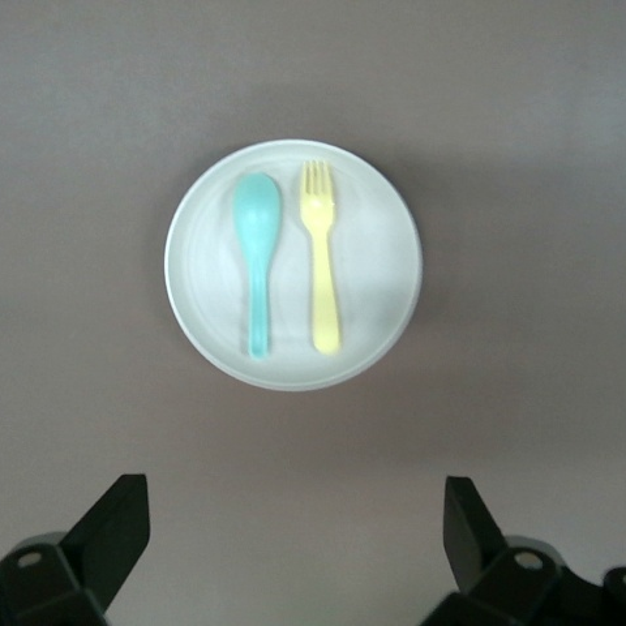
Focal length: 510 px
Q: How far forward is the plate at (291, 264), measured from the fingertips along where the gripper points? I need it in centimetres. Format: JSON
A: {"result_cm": 24.8}
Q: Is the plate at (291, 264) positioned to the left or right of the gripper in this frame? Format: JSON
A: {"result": "left"}
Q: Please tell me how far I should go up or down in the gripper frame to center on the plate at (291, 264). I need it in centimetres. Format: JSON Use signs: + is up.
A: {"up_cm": 8.4}
